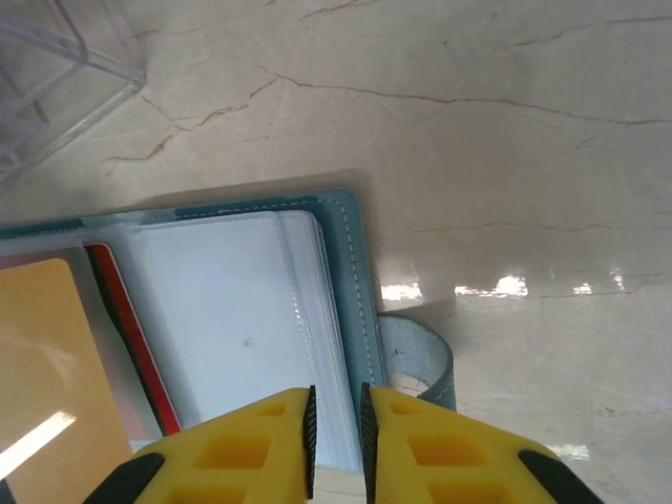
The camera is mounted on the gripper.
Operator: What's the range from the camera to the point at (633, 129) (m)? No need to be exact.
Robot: 0.09 m.
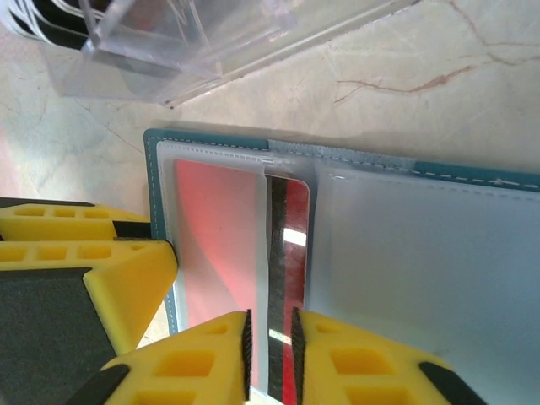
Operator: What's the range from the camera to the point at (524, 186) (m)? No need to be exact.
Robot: 0.07 m.
